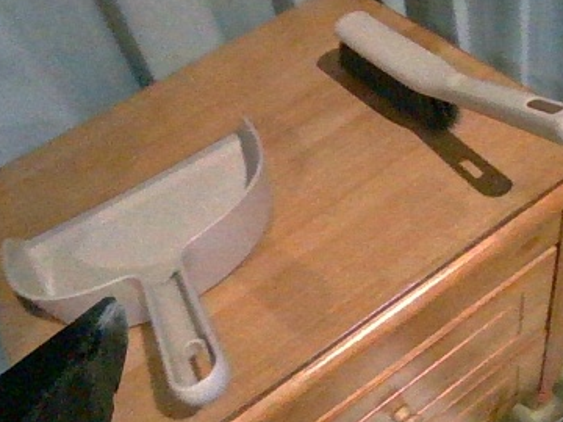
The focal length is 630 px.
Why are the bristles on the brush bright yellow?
They aren't yellow; they're black.

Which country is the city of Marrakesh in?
Morocco

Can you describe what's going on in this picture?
A pale dustpan and a matching hand brush with dark bristles are on or just above a wooden piece of furniture with a panelled front. Bluish curtain-like fabric hangs behind it, and a dark gripper tip pokes in at the lower left.

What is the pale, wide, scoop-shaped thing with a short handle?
It is a dustpan.

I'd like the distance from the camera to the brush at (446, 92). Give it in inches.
18 inches

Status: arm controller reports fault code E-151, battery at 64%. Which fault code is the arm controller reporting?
E-151

